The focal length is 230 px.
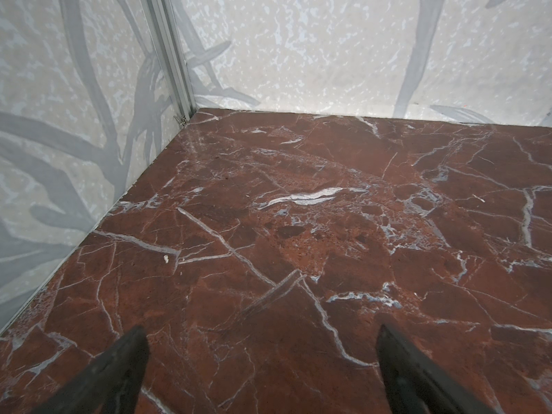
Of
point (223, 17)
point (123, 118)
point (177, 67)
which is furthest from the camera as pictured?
point (177, 67)

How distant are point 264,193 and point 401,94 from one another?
0.291m

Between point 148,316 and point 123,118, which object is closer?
point 148,316

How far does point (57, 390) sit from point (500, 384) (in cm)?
29.0

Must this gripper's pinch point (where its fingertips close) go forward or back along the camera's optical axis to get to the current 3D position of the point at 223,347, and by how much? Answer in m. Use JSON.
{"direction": "forward", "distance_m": 0.073}

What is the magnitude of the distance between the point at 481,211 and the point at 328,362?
21.3 cm

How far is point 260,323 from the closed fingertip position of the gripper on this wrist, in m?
0.091

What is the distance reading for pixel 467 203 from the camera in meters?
0.256

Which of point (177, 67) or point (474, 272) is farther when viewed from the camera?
point (177, 67)

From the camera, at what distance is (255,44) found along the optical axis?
376mm

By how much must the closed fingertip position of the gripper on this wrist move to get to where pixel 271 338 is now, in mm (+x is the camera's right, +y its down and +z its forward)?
(3, 40, 77)

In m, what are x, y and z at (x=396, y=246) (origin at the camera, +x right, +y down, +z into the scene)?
(0.110, 0.034, 0.222)

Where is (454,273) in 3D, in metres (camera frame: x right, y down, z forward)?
(0.148, 0.052, 0.204)

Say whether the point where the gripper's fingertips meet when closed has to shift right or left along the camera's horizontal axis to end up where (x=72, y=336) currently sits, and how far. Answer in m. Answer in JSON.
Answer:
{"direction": "left", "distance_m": 0.152}

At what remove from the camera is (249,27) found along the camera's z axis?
0.362 meters

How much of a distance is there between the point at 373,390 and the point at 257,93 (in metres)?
0.422

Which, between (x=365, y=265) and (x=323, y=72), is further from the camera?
(x=323, y=72)

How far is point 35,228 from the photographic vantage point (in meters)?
0.239

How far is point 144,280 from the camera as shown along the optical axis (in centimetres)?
20.2

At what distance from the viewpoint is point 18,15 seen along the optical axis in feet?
0.673

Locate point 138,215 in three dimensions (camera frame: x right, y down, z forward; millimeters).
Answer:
(-155, 9, 252)

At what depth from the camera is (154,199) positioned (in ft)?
0.881

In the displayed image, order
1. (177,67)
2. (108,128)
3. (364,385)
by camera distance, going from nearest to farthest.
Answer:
1. (364,385)
2. (108,128)
3. (177,67)

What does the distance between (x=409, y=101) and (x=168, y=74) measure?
1.355 feet

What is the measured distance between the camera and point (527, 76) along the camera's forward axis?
13.62 inches

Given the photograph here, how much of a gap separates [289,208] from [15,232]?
0.285 meters

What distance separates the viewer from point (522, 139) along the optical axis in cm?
32.7
